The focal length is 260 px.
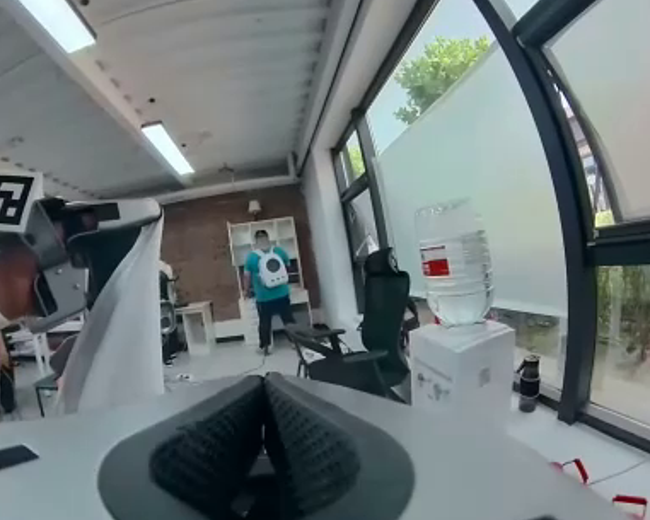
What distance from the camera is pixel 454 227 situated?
2.985 feet

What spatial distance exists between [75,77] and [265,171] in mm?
3566

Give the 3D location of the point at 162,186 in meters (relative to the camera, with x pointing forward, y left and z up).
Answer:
(4.060, 2.976, 1.382)

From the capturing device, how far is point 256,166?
4464 mm

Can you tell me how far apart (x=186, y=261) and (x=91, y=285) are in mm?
4685

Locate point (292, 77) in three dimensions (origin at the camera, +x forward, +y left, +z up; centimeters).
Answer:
(232.2, 25.5, 189.4)

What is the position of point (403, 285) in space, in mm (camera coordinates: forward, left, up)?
(1525, -456, -148)

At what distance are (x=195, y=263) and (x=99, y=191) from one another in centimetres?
238.6

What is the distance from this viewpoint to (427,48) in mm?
1475

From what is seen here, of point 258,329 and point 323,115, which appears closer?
point 323,115

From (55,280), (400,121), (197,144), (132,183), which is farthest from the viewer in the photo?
(132,183)

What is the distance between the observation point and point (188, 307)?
3.882m

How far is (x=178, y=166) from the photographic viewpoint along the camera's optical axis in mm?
2806

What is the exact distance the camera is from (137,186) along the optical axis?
392.9cm

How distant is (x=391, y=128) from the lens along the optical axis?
2238mm

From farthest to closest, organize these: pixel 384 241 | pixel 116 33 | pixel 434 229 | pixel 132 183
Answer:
pixel 132 183 → pixel 384 241 → pixel 116 33 → pixel 434 229

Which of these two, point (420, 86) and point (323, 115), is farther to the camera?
point (323, 115)

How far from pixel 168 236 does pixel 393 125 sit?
4144 mm

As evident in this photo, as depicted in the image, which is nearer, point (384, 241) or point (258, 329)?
point (384, 241)

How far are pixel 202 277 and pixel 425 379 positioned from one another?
4.259 metres

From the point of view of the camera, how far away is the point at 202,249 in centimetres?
434.8

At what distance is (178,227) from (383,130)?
12.586 ft

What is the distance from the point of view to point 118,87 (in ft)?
5.211
